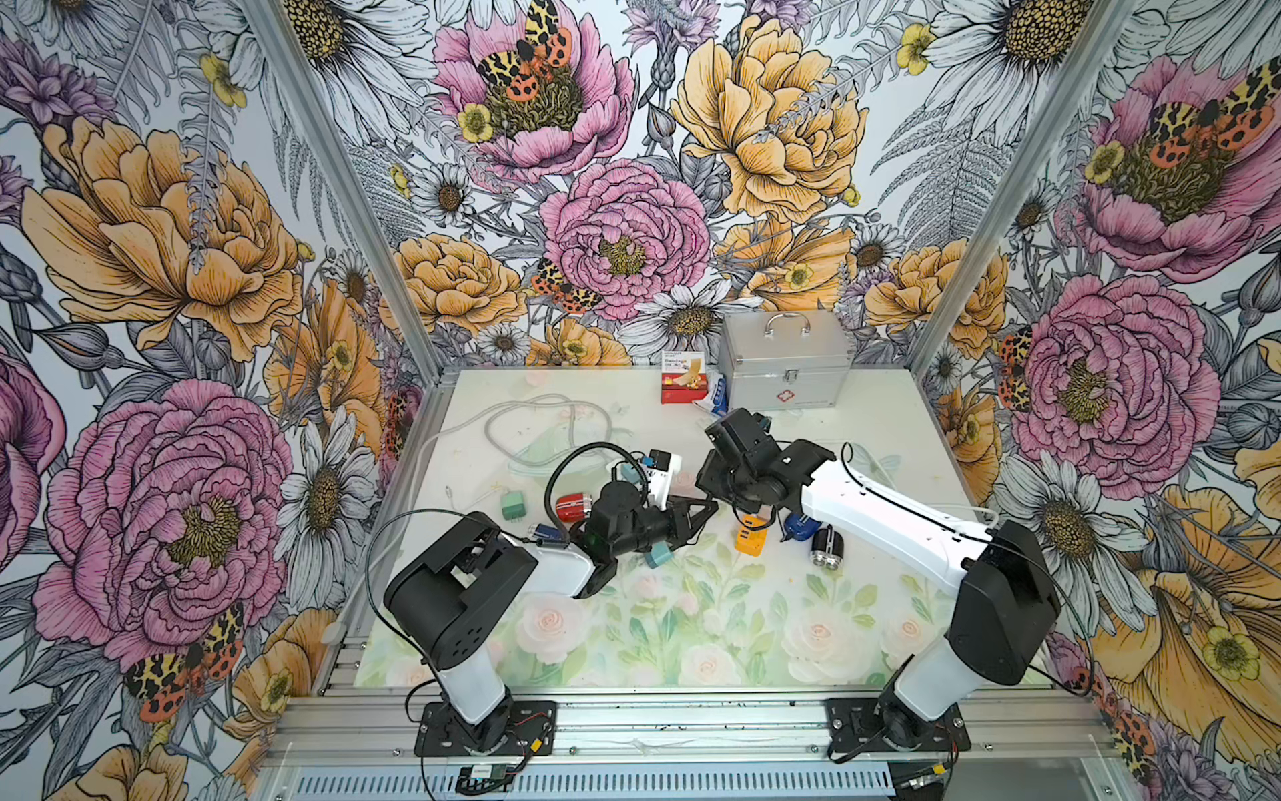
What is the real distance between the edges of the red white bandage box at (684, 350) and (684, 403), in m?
0.14
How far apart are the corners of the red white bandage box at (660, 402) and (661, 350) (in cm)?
13.6
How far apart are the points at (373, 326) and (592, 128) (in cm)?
57.6
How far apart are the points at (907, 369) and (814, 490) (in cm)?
85.0
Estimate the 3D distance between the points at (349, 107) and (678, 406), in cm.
80.7
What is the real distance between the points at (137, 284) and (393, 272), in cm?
50.9
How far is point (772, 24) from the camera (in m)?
0.75
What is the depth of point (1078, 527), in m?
0.81
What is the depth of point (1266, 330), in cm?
56.0
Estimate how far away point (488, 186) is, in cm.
93.1
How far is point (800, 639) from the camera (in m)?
0.84
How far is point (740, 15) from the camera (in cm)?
74.4
